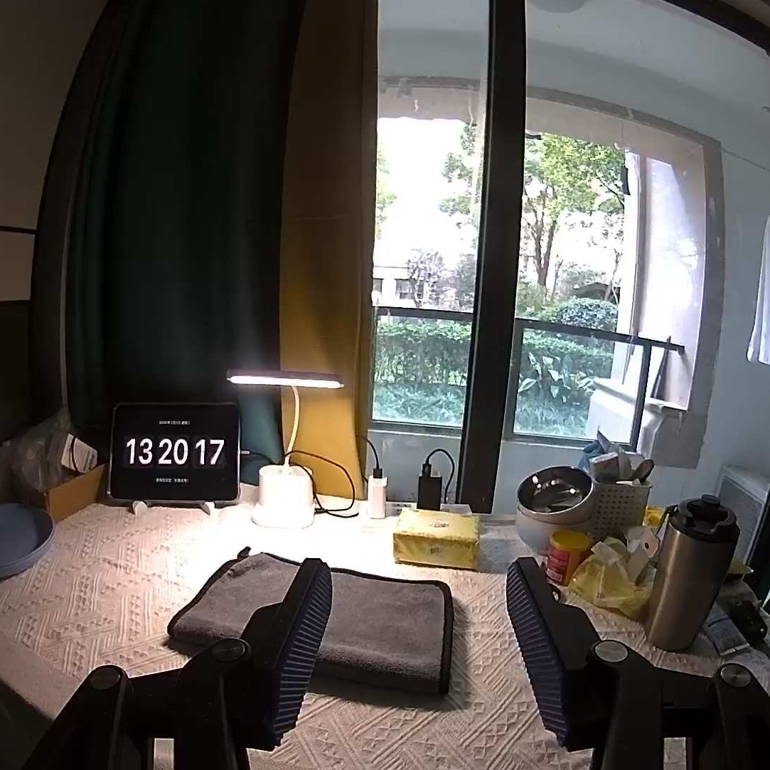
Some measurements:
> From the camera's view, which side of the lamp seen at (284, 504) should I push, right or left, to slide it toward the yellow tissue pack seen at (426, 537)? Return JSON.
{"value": "left"}
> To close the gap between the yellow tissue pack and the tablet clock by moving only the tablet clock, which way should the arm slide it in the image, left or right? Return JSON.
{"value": "right"}
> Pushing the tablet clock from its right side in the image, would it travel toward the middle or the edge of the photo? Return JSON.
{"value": "the edge"}
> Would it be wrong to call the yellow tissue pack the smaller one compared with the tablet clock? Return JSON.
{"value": "no"}
